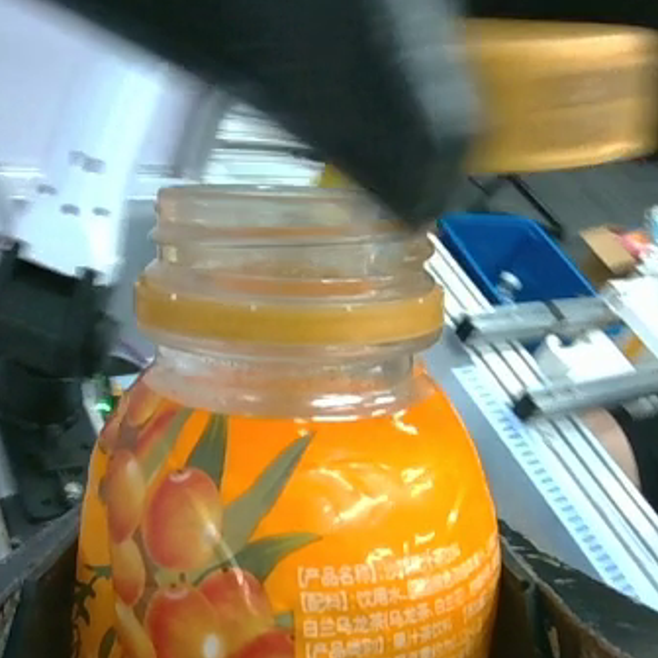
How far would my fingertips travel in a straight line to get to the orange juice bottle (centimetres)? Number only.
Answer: 6.2
